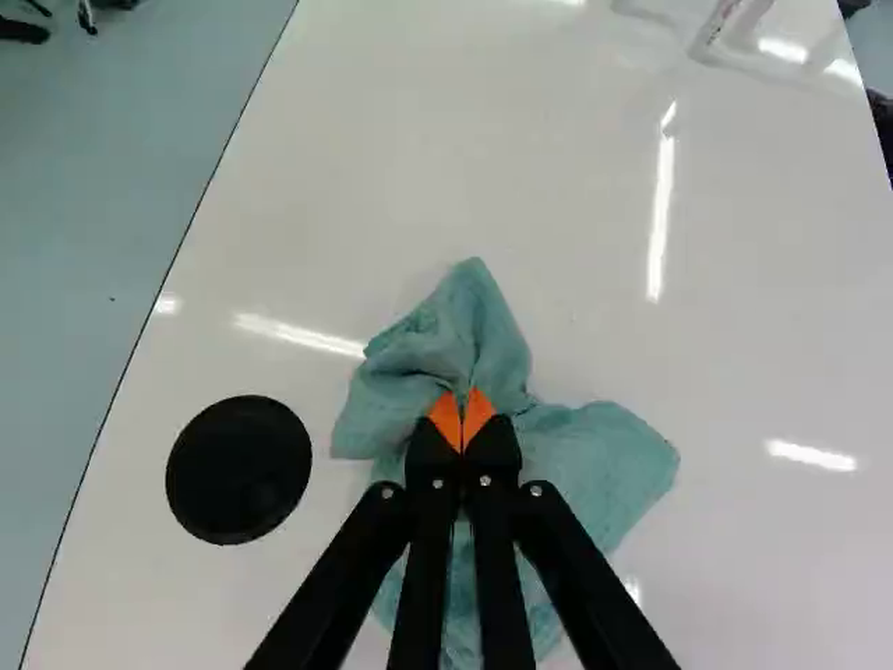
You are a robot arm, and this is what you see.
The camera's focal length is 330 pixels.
For my lab report, what is the width of the round black desk cover seen at x=237, y=468? -> 0.090m.
How long would a straight line from the round black desk cover seen at x=237, y=468 to the green towel seen at x=593, y=461 be? -> 0.221m.
